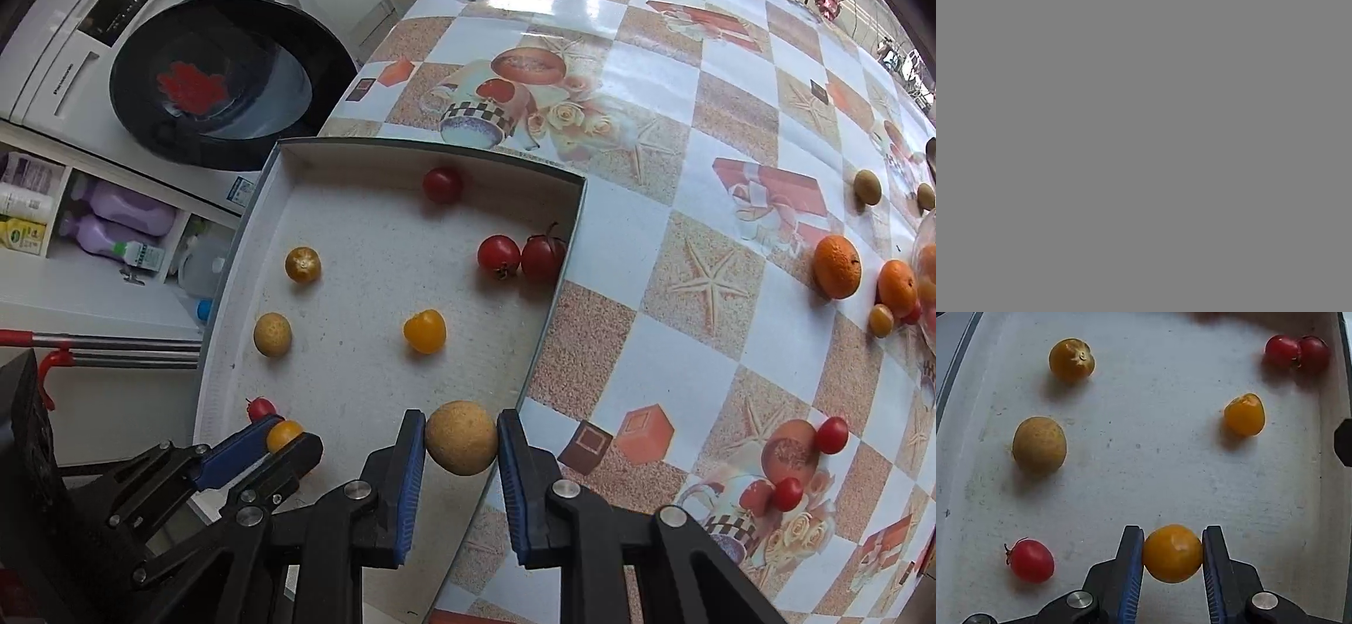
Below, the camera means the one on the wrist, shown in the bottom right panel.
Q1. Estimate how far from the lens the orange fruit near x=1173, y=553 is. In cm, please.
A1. 11.1cm

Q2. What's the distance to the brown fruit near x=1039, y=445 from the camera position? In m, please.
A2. 0.139m

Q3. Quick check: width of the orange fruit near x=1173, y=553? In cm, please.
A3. 2.1cm

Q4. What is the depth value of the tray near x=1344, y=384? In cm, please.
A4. 17.4cm

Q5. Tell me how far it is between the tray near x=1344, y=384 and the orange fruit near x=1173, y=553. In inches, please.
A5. 5.4in

